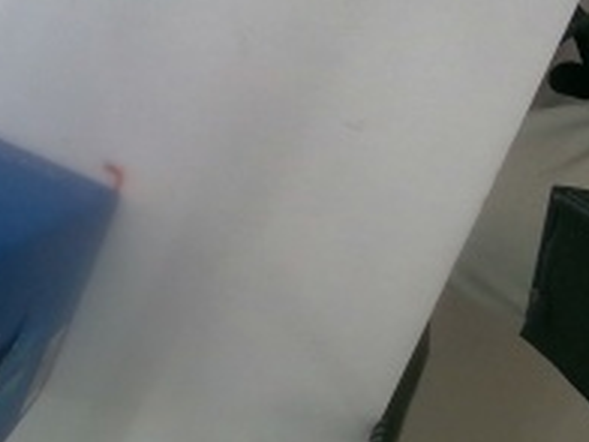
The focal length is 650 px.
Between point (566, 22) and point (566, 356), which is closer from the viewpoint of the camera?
point (566, 356)

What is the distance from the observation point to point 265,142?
27.3cm

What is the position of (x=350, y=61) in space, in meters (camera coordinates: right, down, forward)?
(0.022, -0.065, 0.271)

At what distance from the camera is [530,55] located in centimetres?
27.7

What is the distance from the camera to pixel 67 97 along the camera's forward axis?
264 mm

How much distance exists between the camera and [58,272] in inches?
8.30

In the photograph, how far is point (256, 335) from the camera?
0.932ft

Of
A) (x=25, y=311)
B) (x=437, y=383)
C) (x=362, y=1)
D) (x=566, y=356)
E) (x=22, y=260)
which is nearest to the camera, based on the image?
(x=566, y=356)

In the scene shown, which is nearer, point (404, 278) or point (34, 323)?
point (34, 323)

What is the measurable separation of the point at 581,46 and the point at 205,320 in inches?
19.71

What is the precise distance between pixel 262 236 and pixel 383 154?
0.196 feet

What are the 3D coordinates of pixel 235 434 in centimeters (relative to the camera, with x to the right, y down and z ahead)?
(-2.7, 9.3, 29.0)

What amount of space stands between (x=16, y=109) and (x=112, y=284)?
0.086 meters

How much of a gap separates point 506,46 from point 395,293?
0.359 ft

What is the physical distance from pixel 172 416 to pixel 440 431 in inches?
31.29

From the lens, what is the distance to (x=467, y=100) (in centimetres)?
27.7

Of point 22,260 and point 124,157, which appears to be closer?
point 22,260

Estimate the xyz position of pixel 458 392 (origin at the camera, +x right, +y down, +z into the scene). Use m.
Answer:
(0.227, 0.244, 0.997)

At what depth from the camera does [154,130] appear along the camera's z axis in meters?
0.269

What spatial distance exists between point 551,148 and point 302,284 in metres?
0.229

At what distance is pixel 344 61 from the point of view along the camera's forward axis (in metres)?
0.271

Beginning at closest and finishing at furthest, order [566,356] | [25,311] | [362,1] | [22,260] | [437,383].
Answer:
[566,356] → [22,260] → [25,311] → [362,1] → [437,383]

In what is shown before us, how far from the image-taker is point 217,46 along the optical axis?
0.872 feet
